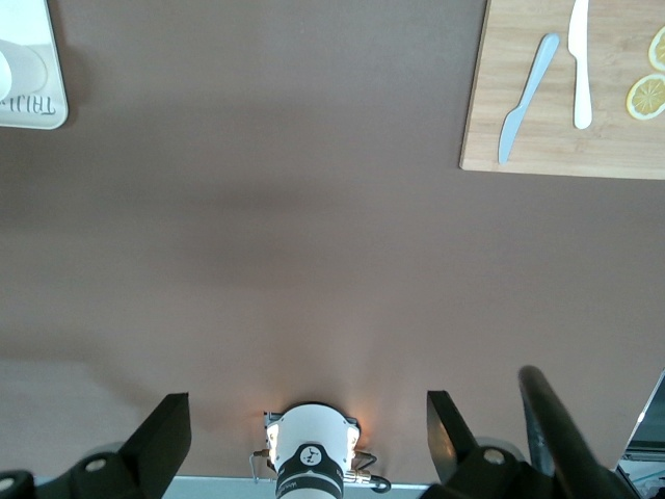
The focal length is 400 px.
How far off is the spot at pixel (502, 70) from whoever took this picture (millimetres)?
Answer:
533 mm
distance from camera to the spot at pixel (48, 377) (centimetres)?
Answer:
77.0 cm
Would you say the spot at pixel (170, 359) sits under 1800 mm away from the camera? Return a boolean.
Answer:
true
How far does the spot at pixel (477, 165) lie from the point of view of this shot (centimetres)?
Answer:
58.5 cm
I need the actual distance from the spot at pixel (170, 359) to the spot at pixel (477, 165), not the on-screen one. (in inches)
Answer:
24.8 in
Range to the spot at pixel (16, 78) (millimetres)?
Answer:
537 mm
